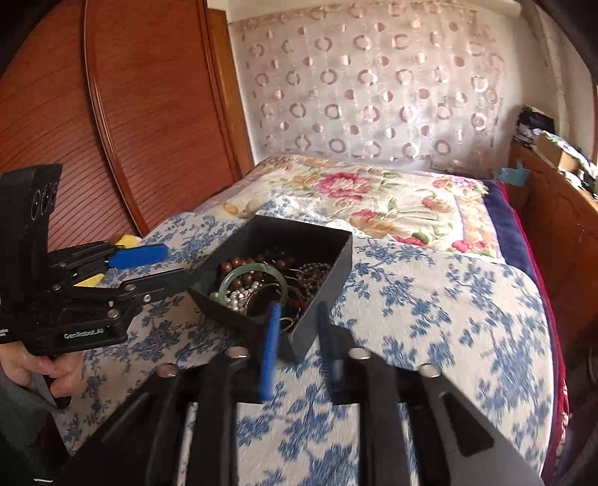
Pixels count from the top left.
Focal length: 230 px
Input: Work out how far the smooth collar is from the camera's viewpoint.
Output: The camera can't see the smooth collar from here.
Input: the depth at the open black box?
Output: 20.0 centimeters
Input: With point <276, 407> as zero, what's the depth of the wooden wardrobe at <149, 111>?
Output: 54.8 centimeters
